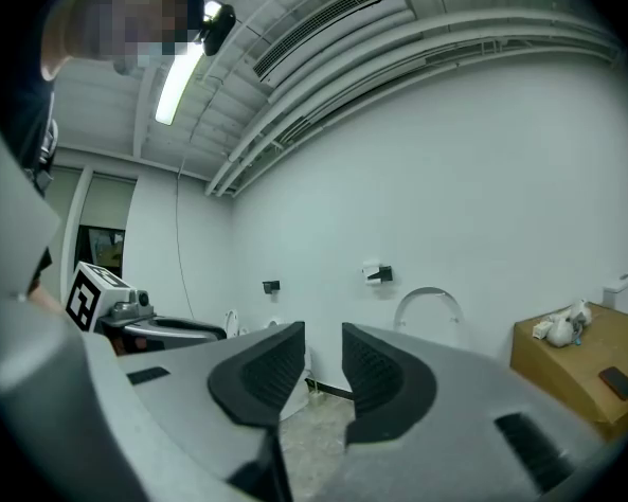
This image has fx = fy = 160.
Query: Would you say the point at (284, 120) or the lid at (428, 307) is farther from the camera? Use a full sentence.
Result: Of the point at (284, 120) and the lid at (428, 307), the camera is farther from the point at (284, 120).
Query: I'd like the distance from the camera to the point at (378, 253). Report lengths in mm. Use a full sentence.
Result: The distance from the camera to the point at (378, 253) is 1026 mm.
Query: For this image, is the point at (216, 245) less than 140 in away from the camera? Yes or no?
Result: Yes
